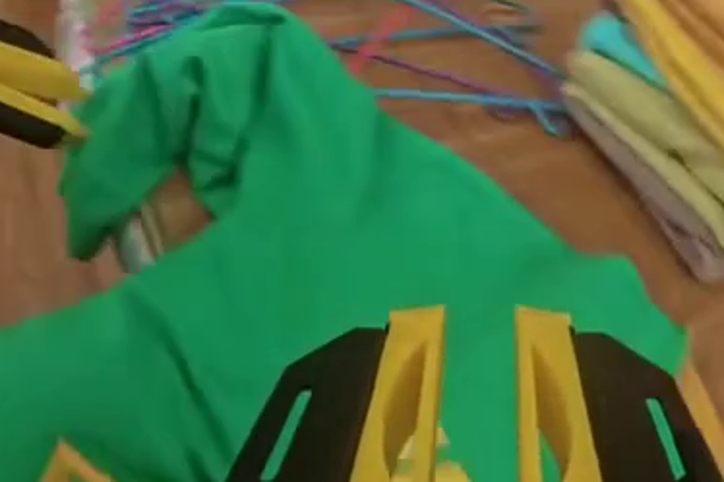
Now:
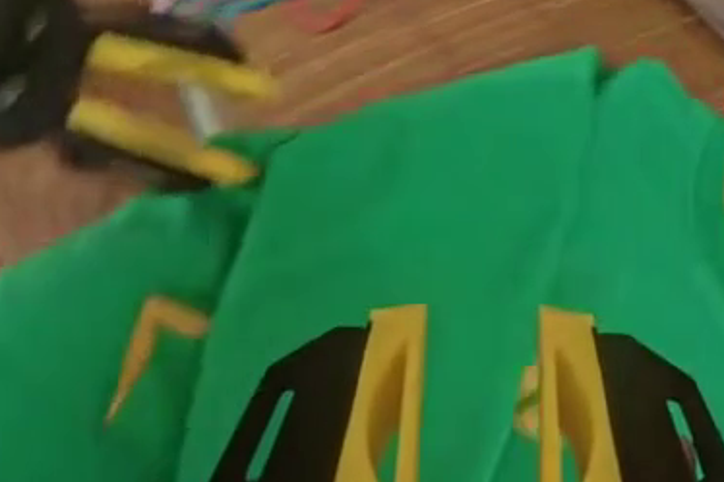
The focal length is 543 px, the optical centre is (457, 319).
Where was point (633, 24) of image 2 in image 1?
[589, 205]
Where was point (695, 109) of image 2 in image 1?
[653, 314]
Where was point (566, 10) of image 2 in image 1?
[526, 178]
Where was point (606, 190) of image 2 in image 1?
hidden
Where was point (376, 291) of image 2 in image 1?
out of view
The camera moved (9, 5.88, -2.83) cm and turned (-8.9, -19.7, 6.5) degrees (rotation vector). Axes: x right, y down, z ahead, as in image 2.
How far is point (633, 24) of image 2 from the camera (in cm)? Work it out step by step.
In image 1: (589, 205)
Lens distortion: too large to triangulate
Depth by eye ≈ 38.7 cm
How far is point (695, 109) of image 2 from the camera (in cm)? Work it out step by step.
In image 1: (653, 314)
Lens distortion: too large to triangulate
Depth by eye ≈ 31.6 cm
